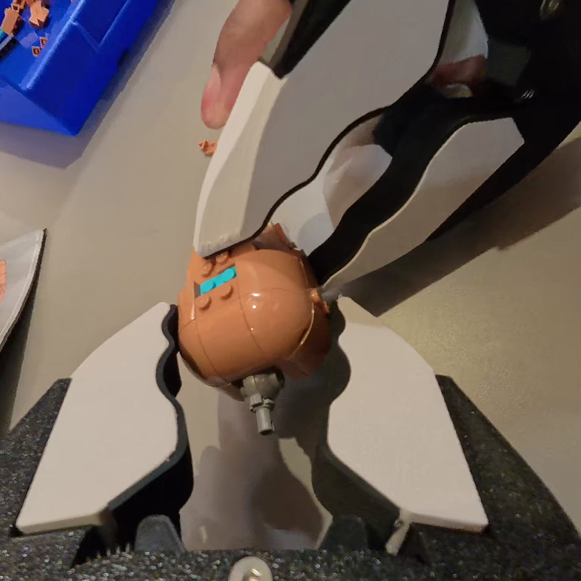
> In the actual world, pixel <440, 264> is how far from the rounded orange-brown lego model at <257, 332>?
Estimated: 9.7 centimetres.
> If I'm looking through this camera, how far away is the grey pin at <262, 406>?
11.1 centimetres from the camera.
> which one closer to camera, pixel <31, 481> or the rounded orange-brown lego model at <257, 332>?
Pixel <31, 481> is in front.
> What distance separates pixel <440, 264> from the camera?
The depth is 16.5 centimetres.
> Estimate the distance between the camera and pixel <443, 5>.
Maybe 9.6 centimetres.
> Please report the distance between the lens and pixel <175, 295>.
I'd say 20.5 centimetres.
> How much distance separates the camera from pixel <566, 507>?
Close to 11.9 centimetres.
> From where this photo was taken, how far away is pixel <72, 565>?
4.8 centimetres or so.
